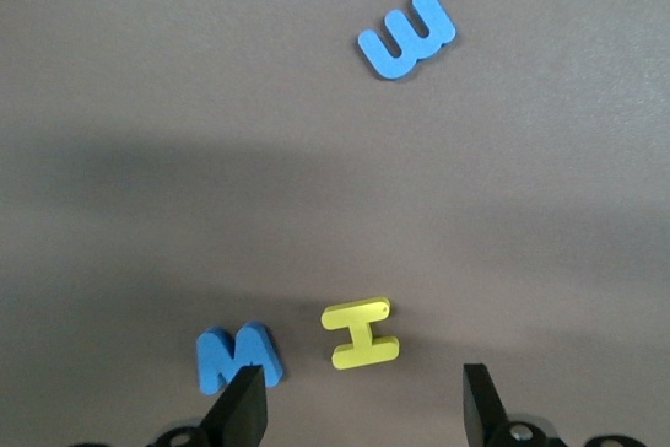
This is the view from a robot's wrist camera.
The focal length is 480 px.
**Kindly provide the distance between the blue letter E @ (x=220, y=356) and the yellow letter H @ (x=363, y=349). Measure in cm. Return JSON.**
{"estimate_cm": 6.7}

